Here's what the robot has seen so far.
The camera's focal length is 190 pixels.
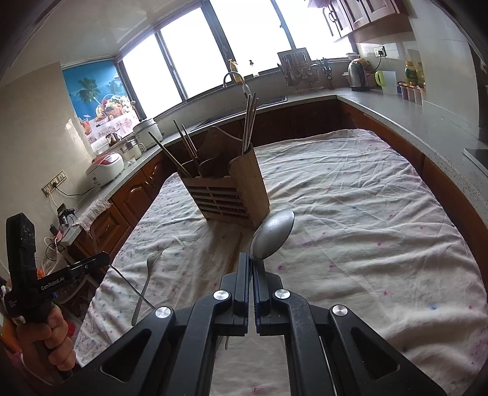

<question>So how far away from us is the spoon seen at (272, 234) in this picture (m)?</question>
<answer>0.107m</answer>
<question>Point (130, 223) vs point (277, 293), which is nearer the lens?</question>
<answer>point (277, 293)</answer>
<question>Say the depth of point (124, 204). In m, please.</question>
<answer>1.051m</answer>
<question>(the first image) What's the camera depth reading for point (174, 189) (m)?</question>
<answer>0.649m</answer>
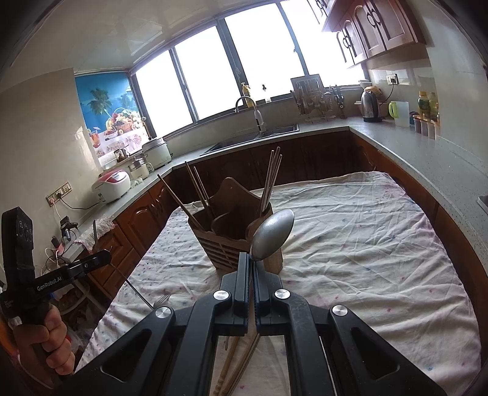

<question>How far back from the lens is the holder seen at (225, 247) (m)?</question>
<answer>0.311m</answer>
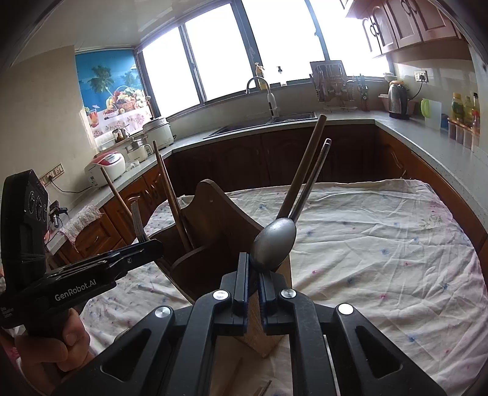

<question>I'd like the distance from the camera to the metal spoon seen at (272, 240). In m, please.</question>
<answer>0.103m</answer>
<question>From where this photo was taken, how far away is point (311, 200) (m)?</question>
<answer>0.394m</answer>
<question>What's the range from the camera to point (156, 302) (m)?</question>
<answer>0.270m</answer>
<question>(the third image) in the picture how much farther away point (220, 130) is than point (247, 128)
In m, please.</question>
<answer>0.331m</answer>
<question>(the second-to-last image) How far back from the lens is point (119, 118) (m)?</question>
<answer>1.618m</answer>
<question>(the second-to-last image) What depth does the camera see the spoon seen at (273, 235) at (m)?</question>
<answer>0.107m</answer>
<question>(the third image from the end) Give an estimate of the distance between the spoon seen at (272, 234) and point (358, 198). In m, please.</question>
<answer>0.287m</answer>
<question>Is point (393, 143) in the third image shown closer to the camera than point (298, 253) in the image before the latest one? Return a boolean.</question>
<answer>false</answer>
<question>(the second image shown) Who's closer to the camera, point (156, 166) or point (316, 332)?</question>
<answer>point (316, 332)</answer>
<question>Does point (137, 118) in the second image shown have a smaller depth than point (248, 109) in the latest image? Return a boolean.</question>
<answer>false</answer>
